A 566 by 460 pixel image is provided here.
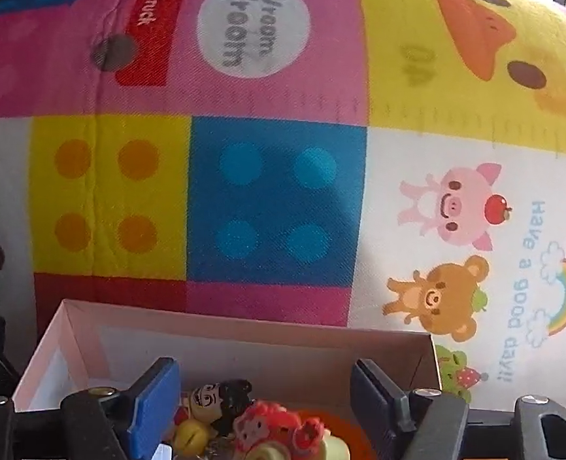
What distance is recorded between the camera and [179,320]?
0.240 metres

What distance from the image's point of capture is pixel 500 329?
300mm

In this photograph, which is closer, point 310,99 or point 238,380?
point 238,380

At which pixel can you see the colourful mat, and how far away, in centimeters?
(453, 72), 28.5 centimeters

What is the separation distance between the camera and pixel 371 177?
0.279 metres

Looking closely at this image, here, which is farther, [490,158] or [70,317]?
[490,158]

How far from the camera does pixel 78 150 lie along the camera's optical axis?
267 mm

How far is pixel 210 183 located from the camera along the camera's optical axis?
274 millimetres

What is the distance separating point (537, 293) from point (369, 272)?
121mm

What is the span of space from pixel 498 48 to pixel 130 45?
0.790 feet

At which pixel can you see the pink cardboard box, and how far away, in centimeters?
(257, 336), 24.1 centimeters

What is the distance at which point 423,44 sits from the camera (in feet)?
0.944

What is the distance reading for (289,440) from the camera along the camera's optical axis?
21.1 centimetres

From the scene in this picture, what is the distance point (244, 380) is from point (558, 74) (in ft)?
0.955

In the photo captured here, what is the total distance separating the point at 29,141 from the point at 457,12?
0.974 feet

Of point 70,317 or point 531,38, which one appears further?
point 531,38

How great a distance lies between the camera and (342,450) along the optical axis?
8.18 inches

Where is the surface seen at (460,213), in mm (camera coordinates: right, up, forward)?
(109, 11, 285)

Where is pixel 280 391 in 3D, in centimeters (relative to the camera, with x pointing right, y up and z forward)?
(-0.1, -8.6, 25.1)
